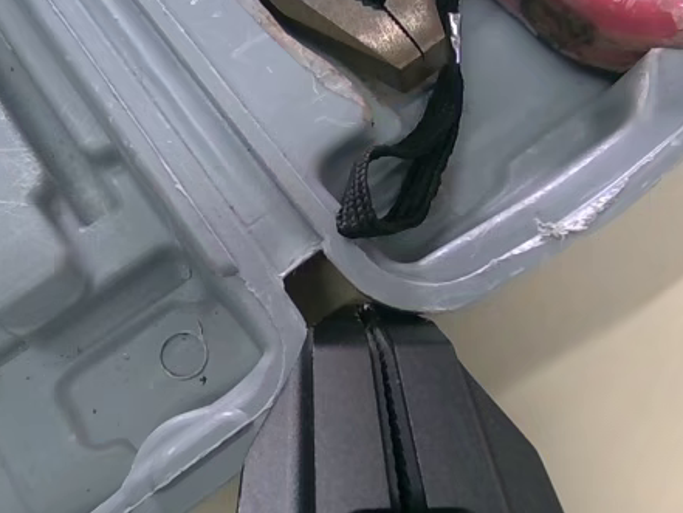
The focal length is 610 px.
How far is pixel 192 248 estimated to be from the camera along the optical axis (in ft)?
0.302

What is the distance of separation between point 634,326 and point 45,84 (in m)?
0.108

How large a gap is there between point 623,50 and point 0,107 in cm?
10.4

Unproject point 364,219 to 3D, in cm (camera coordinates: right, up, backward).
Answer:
(0.3, 0.5, -8.7)

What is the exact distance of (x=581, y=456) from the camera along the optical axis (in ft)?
0.319

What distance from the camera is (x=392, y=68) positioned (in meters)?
0.099

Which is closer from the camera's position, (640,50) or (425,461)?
(425,461)

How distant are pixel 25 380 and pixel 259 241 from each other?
45mm

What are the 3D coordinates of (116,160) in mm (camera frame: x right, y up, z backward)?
(-38, 16, -100)

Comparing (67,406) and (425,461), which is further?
(67,406)

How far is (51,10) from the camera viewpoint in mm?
104

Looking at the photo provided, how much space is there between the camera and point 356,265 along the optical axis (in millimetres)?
88

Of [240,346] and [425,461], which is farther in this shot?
[240,346]

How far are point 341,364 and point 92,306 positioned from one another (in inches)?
1.73

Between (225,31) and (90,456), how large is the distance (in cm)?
7.3

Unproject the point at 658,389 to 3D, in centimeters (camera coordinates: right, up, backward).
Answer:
(5.0, -2.1, -10.0)

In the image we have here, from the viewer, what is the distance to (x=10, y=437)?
9.3cm

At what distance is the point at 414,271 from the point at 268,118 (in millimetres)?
34

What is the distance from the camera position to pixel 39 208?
0.097 metres

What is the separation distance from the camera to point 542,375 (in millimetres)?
101

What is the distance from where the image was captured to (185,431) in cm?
8.1
